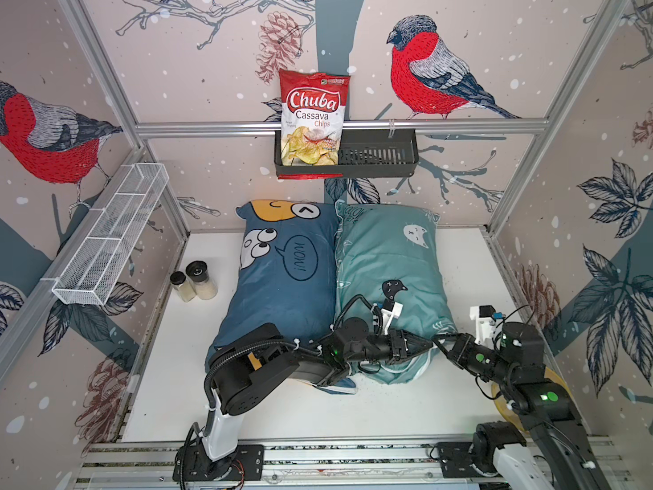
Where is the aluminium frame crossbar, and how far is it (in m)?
(144, 127), 0.949 m
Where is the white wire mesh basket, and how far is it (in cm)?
(87, 276), 71.0 cm
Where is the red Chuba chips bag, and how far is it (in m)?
(312, 105), 0.842 m
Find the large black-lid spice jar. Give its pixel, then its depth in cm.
(196, 271), 97.1 cm
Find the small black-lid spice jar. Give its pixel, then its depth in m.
(178, 278), 0.978 m
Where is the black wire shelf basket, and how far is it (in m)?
(308, 146), 0.890 m
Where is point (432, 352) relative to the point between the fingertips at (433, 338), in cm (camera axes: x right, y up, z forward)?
-0.1, -3.4, 0.4
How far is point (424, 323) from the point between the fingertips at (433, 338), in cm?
9.1
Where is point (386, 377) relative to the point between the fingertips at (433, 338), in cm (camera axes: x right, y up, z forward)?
-9.4, -12.0, 7.7
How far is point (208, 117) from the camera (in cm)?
93.8
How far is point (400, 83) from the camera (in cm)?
89.7
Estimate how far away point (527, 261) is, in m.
1.075
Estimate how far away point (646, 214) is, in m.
0.667
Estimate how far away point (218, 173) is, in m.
1.091
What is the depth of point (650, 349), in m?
0.667
